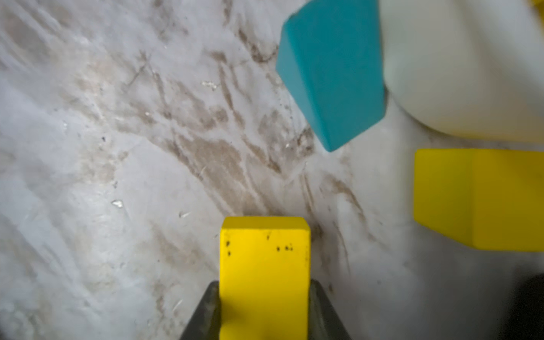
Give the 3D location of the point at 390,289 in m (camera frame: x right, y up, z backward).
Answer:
(0.050, -0.047, -0.114)

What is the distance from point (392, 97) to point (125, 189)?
116 mm

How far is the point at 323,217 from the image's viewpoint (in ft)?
0.36

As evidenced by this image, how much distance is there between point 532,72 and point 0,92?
0.540 feet

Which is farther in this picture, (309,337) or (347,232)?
(347,232)

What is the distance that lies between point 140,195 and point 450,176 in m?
0.12

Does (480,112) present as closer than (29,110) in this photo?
Yes

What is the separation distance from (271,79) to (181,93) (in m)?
0.04

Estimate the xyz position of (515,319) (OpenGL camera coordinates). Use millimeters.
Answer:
(99, -57, -113)

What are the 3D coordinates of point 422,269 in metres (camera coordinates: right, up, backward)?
(0.063, -0.039, -0.114)

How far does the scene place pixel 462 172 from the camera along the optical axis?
86 mm

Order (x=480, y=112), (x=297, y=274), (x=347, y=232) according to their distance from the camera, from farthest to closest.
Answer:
1. (x=347, y=232)
2. (x=297, y=274)
3. (x=480, y=112)

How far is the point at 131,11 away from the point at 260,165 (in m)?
0.08

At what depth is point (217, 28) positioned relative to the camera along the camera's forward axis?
0.333 ft

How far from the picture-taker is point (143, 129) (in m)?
0.10

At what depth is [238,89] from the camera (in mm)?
104

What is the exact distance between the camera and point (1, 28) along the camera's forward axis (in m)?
0.10

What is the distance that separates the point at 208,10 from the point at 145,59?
3.2cm

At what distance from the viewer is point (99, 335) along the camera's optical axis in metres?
0.11

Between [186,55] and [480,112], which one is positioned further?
[186,55]

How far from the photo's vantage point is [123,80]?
0.331 feet

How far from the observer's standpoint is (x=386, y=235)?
112 mm

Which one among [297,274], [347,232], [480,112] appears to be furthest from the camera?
[347,232]
